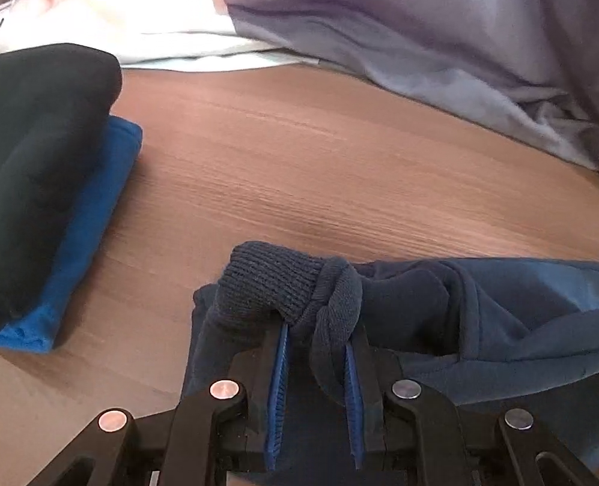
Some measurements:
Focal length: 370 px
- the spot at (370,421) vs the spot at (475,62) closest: The spot at (370,421)
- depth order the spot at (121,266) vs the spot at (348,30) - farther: The spot at (348,30)
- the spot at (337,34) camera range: 344 millimeters
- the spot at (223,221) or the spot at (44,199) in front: The spot at (44,199)
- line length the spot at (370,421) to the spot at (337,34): 376 millimeters
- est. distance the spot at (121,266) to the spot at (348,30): 312 millimeters
